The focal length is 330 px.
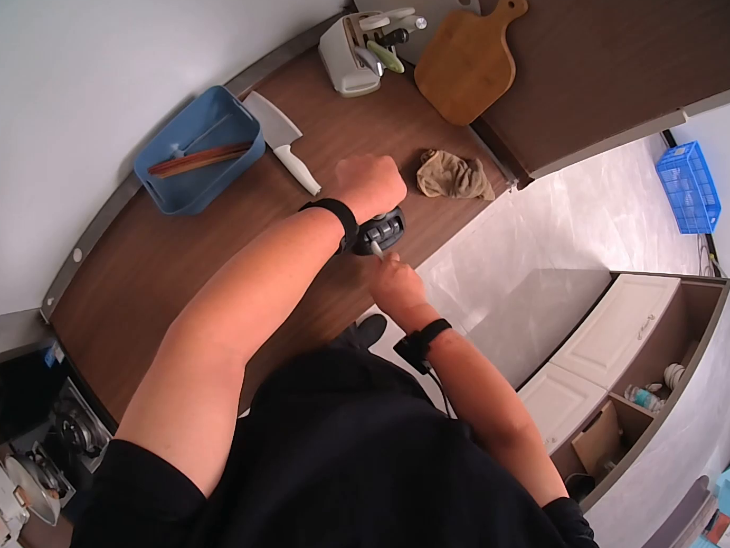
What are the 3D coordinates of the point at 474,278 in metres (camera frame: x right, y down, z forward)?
(0.508, 0.016, 1.454)

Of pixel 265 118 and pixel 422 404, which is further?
pixel 265 118

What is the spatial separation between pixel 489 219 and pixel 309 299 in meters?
1.156

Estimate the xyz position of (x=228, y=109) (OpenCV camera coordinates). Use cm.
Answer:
(-28.5, -35.8, 58.8)

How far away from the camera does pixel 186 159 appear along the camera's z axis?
0.567 meters

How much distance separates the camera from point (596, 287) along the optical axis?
1518 mm

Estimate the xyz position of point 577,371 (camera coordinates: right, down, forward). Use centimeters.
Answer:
(92.7, 39.5, 113.9)

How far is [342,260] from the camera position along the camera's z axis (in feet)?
1.981

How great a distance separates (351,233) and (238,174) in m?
0.339

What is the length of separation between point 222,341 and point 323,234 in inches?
5.89

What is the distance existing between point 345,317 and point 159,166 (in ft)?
1.639

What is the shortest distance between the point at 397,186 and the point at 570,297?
151.0cm

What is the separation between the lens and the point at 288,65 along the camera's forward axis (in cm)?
60.7

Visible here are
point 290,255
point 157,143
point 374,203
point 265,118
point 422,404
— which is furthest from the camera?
point 265,118

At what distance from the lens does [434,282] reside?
1420mm

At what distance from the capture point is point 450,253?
1.421 meters

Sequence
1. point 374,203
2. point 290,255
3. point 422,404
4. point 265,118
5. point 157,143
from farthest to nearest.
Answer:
point 265,118 → point 157,143 → point 374,203 → point 422,404 → point 290,255

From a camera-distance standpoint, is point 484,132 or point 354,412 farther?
point 484,132

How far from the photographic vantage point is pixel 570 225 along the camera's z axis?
1503mm

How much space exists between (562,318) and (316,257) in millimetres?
1589

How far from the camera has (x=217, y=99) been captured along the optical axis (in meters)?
0.547

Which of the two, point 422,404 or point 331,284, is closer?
point 422,404

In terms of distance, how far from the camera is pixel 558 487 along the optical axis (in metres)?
0.248
